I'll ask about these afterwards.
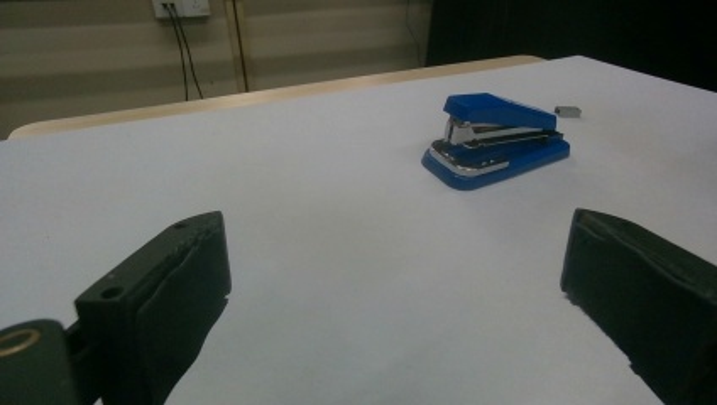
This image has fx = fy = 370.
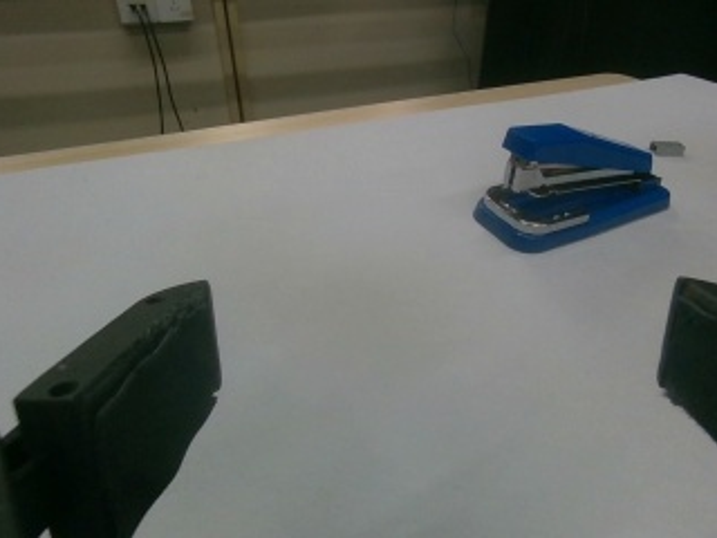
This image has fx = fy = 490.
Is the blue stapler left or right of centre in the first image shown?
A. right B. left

A. right

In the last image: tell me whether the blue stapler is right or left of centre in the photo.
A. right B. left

A. right

